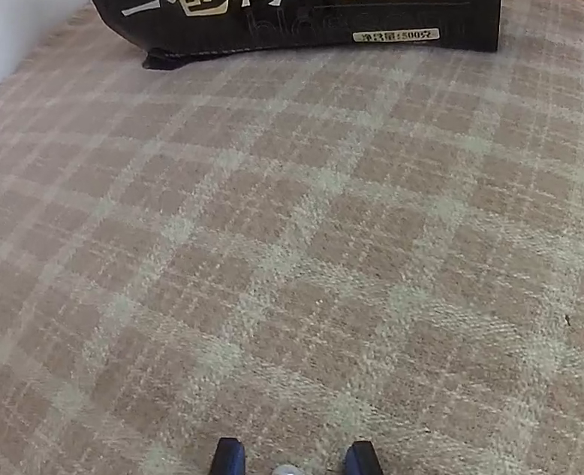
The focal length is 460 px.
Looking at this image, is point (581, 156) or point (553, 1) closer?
point (581, 156)

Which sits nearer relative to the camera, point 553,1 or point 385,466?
point 385,466

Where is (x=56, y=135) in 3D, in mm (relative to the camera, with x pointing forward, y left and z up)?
(265, 148, 71)

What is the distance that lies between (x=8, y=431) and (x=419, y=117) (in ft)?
0.700

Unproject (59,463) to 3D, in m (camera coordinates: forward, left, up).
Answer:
(0.130, 0.081, -0.074)

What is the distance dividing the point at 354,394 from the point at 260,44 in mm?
210

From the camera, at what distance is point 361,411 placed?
0.397ft

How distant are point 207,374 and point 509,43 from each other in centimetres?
23.3

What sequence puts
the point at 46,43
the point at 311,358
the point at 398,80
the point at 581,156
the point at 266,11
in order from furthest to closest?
the point at 46,43, the point at 266,11, the point at 398,80, the point at 581,156, the point at 311,358

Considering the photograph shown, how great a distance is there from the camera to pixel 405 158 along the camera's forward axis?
0.179 metres

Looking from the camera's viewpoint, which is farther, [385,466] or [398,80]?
[398,80]

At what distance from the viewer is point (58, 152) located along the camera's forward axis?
25.1 cm

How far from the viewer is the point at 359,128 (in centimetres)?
19.7

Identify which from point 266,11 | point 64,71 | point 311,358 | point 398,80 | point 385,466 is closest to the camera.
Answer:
point 385,466

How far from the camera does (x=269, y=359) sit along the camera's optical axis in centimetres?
13.8

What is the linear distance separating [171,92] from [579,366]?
243 millimetres

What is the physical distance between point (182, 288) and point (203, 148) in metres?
0.077

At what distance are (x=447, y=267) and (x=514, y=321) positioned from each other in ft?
0.093

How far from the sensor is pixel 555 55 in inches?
8.39

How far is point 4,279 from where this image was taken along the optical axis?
0.638ft

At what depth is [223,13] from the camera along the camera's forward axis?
0.807 ft

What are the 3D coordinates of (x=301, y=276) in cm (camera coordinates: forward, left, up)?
(15.4, -0.3, -1.3)

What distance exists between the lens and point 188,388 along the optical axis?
13.7 cm
